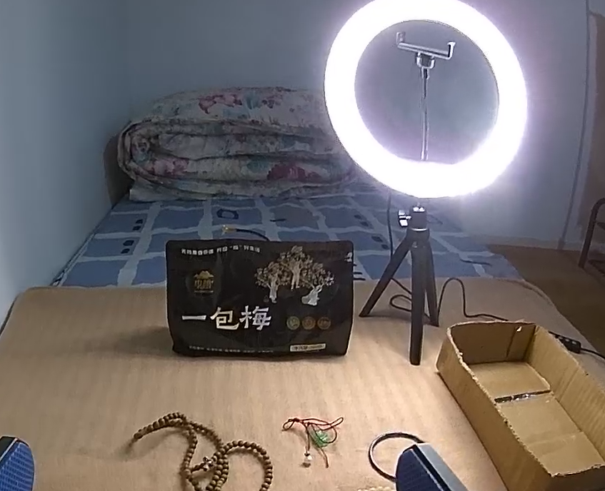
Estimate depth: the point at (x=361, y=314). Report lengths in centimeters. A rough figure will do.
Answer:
68 centimeters
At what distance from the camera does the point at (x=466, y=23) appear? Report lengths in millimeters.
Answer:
467 millimeters
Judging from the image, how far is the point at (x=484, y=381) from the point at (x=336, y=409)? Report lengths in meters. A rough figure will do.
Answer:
0.21 meters
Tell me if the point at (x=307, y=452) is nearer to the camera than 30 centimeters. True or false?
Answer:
False
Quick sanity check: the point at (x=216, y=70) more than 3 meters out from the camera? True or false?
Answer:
False
